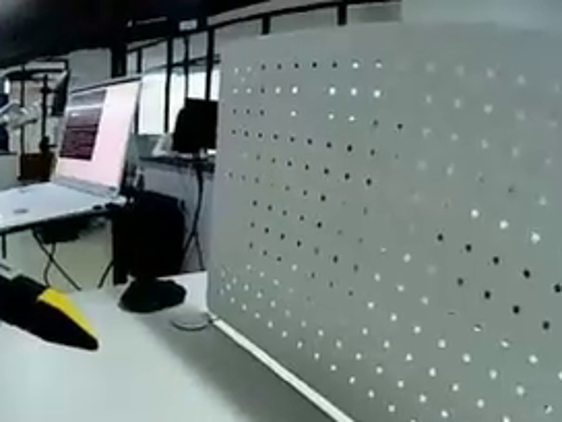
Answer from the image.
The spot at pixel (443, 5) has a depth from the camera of 8.3 ft.
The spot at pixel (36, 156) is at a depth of 13.3 ft.
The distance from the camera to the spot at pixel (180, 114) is 9.5 ft.
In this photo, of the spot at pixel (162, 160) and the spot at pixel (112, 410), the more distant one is the spot at pixel (162, 160).
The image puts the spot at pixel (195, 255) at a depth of 8.8 ft.
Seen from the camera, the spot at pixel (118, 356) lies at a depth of 1.5 ft.
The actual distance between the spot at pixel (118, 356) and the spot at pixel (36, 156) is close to 14.3 ft.
